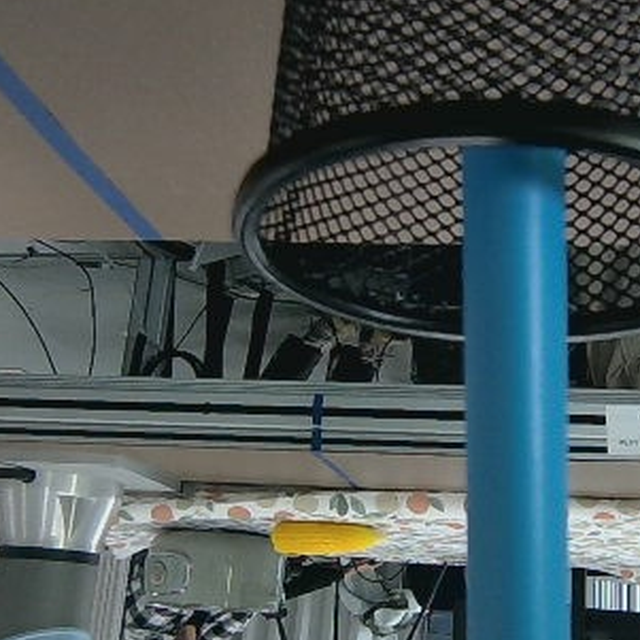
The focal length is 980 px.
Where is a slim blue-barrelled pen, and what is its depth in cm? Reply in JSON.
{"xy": [513, 494], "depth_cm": 10.7}
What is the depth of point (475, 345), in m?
0.107
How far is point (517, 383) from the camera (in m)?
0.105
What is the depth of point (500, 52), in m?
0.101
